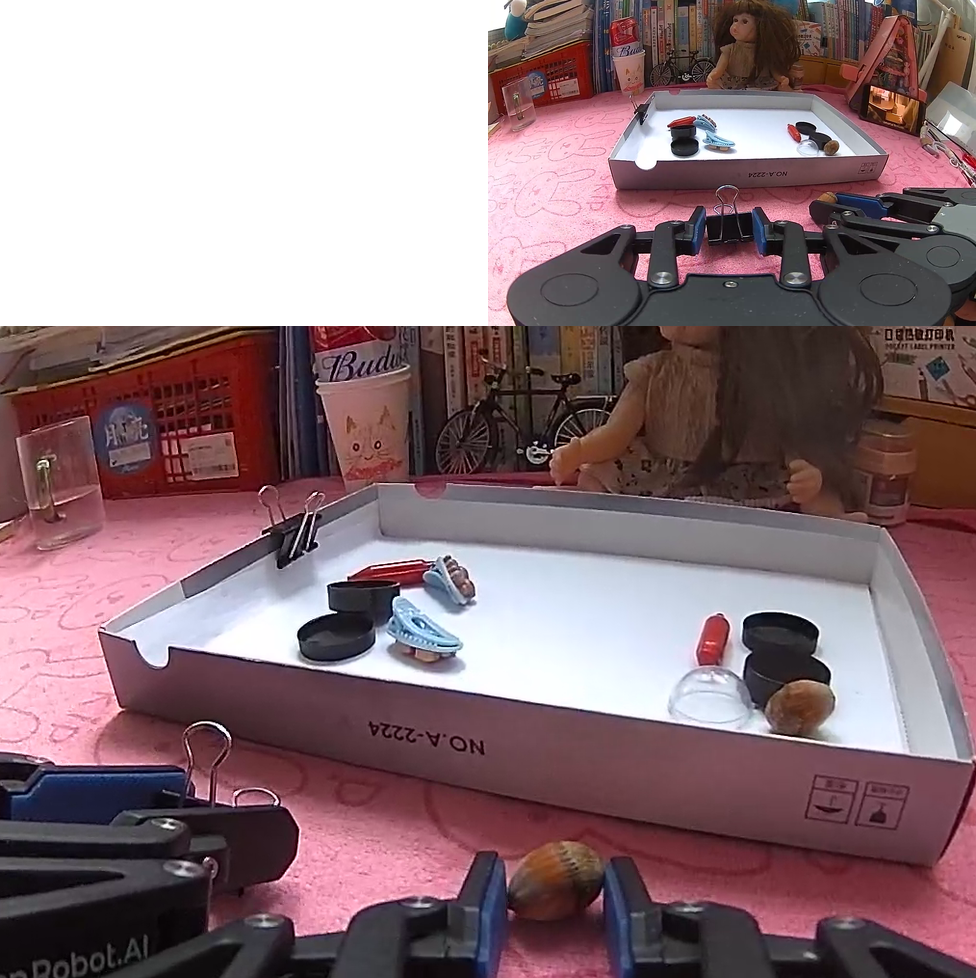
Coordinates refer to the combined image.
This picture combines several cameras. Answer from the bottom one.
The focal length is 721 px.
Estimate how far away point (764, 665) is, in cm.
25.8
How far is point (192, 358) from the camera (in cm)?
55.3
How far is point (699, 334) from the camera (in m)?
0.421
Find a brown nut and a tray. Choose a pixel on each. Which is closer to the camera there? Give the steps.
Brown nut: at (557, 877), depth ≈ 15.5 cm
Tray: at (656, 765), depth ≈ 18.8 cm
Comparison: 15.5 < 18.8
Answer: brown nut
